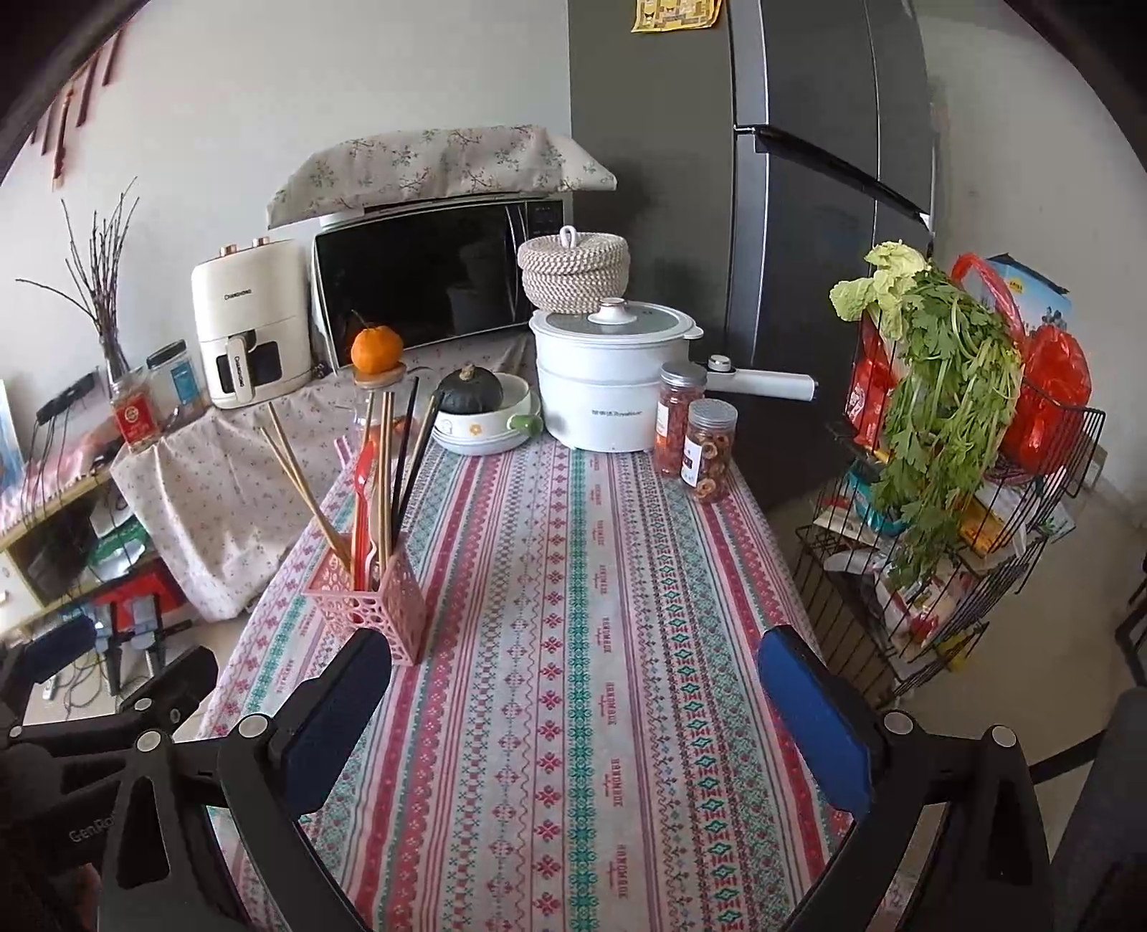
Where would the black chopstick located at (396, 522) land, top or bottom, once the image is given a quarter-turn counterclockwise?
Bottom.
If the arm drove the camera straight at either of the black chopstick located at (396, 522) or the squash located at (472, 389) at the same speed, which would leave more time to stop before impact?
The squash.
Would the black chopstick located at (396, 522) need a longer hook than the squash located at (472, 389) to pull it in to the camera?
No.
